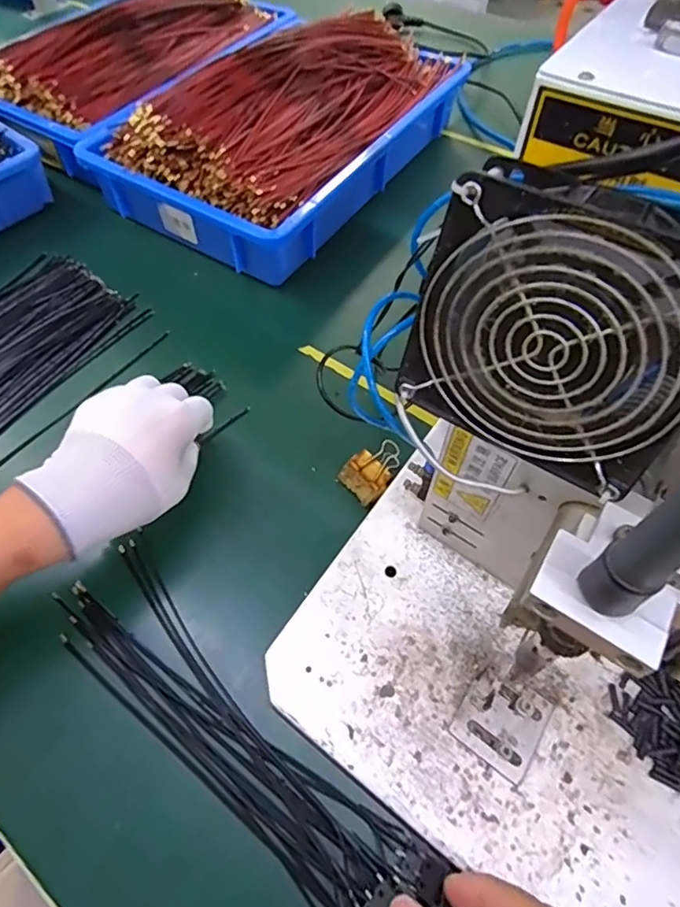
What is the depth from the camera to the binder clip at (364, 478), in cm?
43.7
